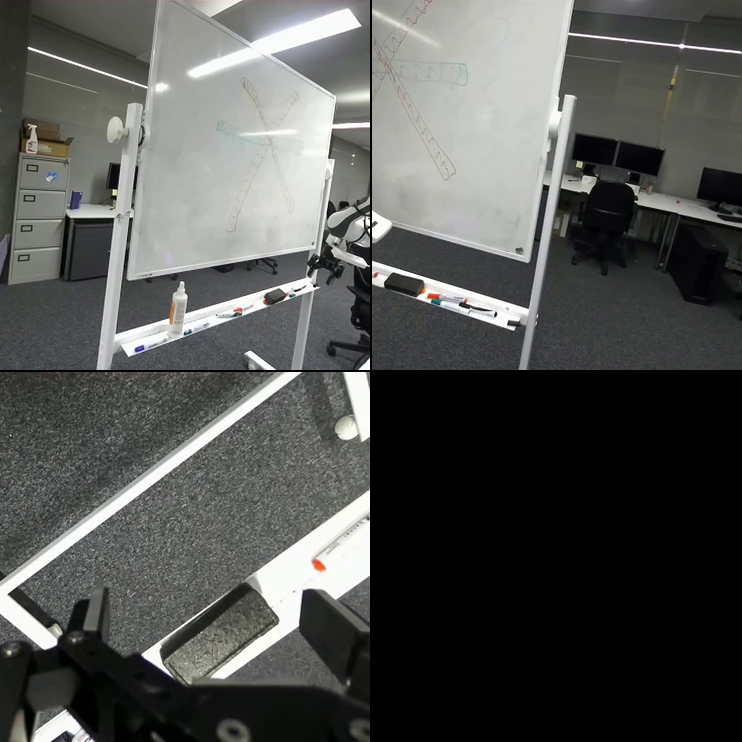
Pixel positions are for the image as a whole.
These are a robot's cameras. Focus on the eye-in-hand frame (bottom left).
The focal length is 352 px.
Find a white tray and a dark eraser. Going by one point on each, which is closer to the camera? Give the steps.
White tray: at (286, 584), depth ≈ 41.2 cm
Dark eraser: at (221, 637), depth ≈ 37.0 cm
Depths: 37.0 < 41.2
Closer to the camera: dark eraser
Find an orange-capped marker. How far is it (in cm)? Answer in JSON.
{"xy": [365, 529], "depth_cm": 39.5}
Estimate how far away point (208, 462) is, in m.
1.173
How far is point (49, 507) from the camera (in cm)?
109.3
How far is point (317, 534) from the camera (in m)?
0.391
